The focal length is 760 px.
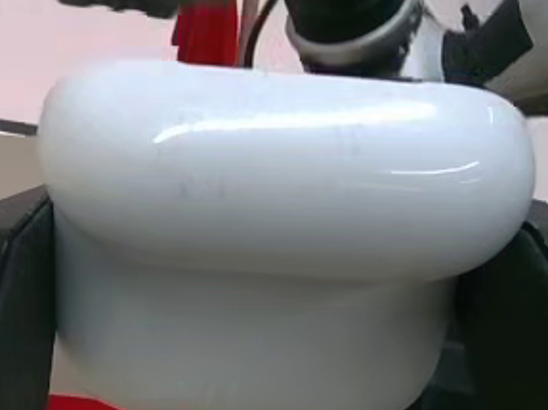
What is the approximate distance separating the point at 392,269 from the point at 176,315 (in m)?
0.026

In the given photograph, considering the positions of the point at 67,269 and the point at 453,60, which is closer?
the point at 67,269

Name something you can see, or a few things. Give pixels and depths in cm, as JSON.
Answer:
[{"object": "case", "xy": [283, 235], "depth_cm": 7.9}]

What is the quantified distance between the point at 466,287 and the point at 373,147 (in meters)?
0.025

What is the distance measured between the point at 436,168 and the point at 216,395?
41mm

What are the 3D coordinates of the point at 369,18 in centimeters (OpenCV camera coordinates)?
(4.4, -8.7, 35.5)

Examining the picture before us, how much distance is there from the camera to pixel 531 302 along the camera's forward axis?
8.0 centimetres

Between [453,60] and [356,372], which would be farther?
[453,60]

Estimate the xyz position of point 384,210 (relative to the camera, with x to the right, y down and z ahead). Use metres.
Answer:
(0.011, 0.000, 0.078)

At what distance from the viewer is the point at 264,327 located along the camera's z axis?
9.3 cm

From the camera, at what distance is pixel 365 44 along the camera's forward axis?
0.362 m

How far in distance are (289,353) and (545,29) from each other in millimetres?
312

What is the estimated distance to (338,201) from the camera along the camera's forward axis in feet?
0.256

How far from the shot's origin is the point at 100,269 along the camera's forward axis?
0.288 feet

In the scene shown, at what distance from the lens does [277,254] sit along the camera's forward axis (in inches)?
3.19

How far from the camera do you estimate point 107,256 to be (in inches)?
3.40

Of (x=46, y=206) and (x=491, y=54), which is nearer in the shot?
(x=46, y=206)

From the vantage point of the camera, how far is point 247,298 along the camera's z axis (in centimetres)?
9.1
